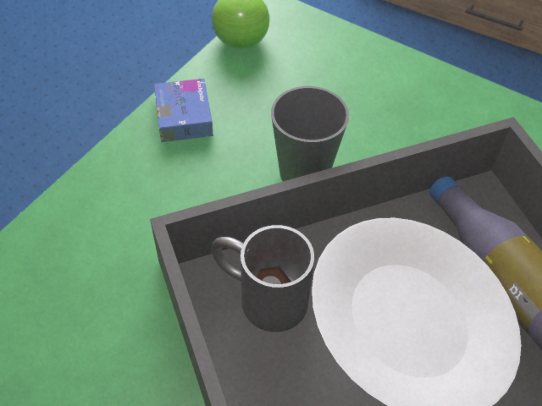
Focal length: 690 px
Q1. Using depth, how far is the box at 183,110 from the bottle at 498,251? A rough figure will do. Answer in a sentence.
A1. I get 38 cm.

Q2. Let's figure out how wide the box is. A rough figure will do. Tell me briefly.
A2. 6 cm, roughly.

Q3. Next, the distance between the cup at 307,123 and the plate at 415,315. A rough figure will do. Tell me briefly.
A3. Around 26 cm, point to point.

